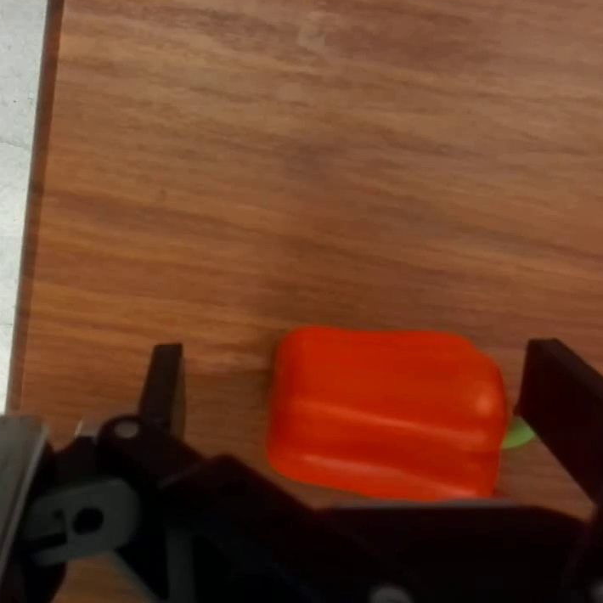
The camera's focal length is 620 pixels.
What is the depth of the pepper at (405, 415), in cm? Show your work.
Actual size ≈ 6.0 cm
Edge pixels: (268, 409), (508, 420)
Apparent size = √((508 - 268)² + (420 - 409)²) = 240 px
Depth = focal length · actual size / apparent size = 620 · 6.0 / 240 = 15.5 cm
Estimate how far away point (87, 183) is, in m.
0.178
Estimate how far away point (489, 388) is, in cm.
15.5
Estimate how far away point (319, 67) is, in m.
0.178
